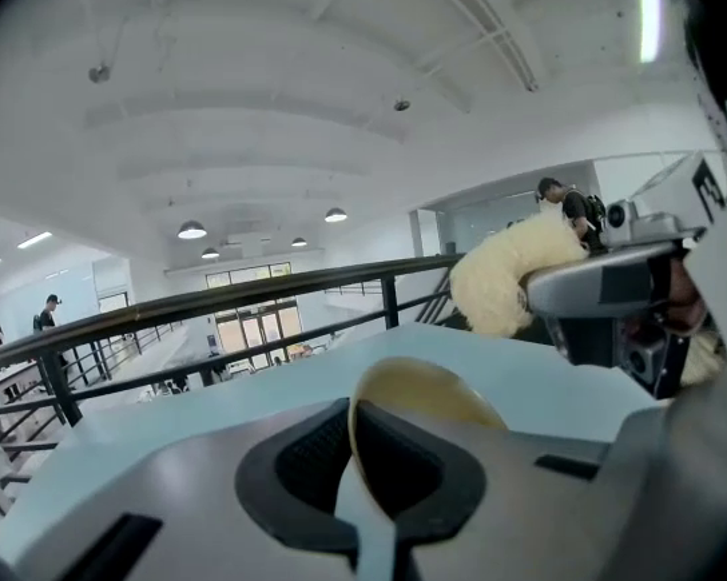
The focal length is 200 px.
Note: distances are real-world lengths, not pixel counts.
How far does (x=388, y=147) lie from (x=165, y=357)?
7290mm

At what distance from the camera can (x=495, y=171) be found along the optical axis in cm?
289.2

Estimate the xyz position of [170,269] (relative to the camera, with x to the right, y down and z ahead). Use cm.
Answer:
(-586.4, -73.9, 469.6)

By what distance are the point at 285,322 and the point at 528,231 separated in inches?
319.20

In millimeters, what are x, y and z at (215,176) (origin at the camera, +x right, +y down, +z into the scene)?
(-3033, -2433, 3346)

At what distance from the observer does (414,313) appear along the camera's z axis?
3402 mm

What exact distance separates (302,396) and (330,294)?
6734 mm

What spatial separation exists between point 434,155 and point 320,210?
12.445 feet

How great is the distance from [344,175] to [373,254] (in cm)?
225.2

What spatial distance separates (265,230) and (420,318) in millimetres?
5397

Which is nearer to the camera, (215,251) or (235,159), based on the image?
(235,159)

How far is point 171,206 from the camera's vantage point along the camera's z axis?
345.5 cm

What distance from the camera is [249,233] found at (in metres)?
5.614

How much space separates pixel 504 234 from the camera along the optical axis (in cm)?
11.0

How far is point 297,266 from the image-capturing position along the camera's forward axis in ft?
22.144

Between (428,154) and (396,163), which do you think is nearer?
(428,154)

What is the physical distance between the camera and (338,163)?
4.236 m

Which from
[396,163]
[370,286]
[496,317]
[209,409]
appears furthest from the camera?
[370,286]

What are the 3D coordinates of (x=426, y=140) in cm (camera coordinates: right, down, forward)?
(128.6, -298.1, 348.9)

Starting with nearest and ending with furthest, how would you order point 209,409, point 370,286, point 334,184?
point 209,409, point 334,184, point 370,286

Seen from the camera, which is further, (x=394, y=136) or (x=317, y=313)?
(x=317, y=313)

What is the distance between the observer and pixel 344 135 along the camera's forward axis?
11.187 ft

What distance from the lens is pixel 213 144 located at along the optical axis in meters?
2.607
